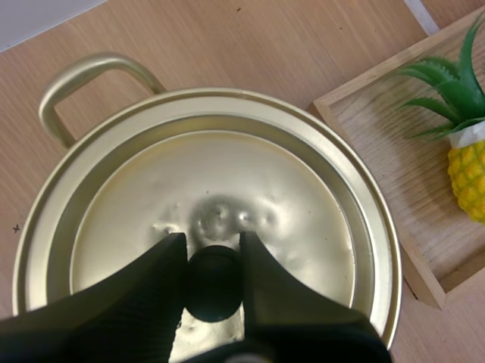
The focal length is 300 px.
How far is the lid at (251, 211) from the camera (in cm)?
13.7
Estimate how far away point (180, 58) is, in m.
0.22
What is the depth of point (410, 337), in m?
0.21
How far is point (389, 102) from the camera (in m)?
0.22
